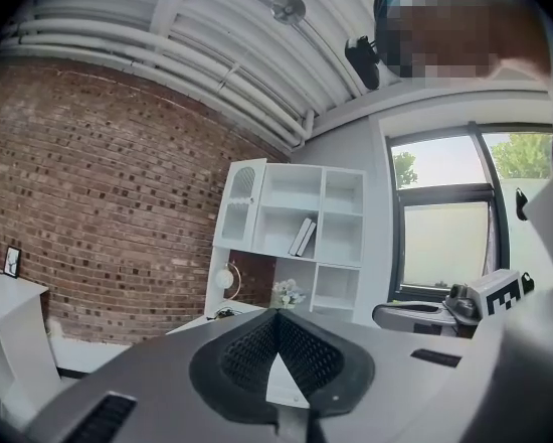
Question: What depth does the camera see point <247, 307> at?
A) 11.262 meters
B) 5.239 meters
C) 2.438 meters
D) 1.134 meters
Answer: D)

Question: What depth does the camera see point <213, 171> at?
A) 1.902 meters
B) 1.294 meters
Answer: B)

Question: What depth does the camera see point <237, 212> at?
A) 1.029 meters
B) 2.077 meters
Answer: A)

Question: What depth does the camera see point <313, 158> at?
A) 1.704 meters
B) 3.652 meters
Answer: A)

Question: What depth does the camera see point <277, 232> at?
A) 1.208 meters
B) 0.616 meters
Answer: A)

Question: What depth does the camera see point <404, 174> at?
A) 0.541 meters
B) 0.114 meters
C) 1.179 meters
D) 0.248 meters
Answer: C)

